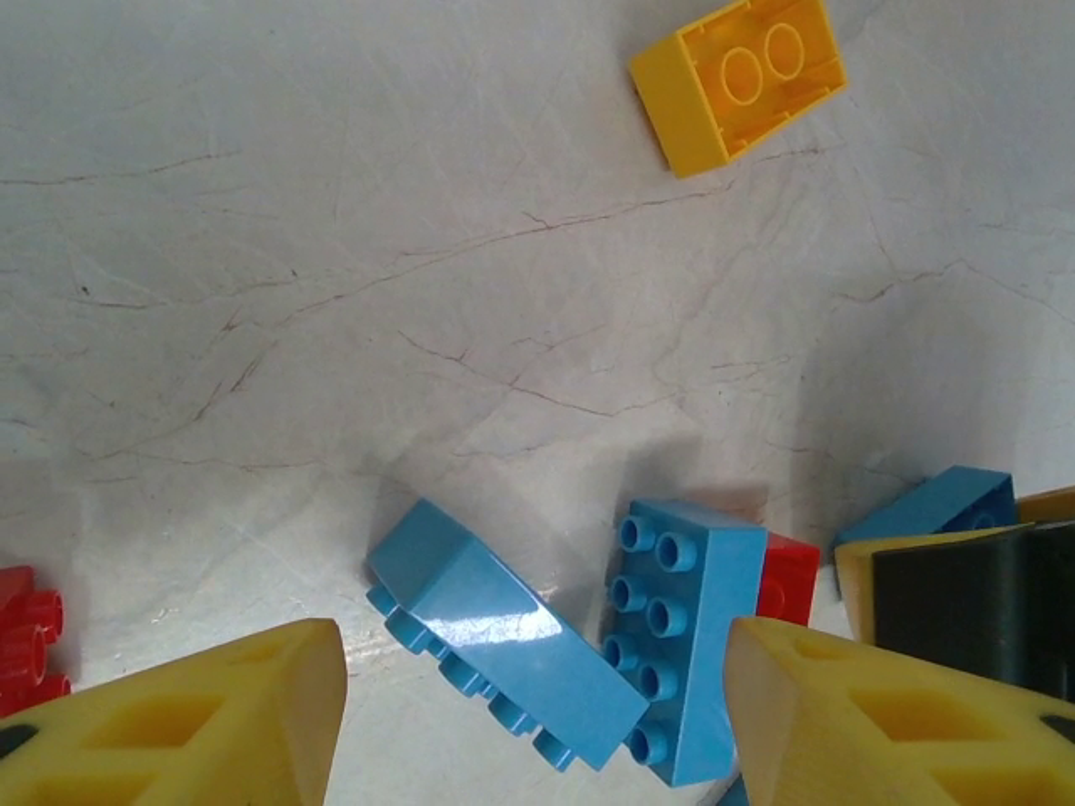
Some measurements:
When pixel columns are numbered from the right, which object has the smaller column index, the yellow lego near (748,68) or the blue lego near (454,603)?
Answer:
The yellow lego
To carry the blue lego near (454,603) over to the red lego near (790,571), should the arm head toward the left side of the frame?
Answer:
No
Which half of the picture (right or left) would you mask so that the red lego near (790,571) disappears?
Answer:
Right
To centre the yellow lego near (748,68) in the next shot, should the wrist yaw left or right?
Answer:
Right
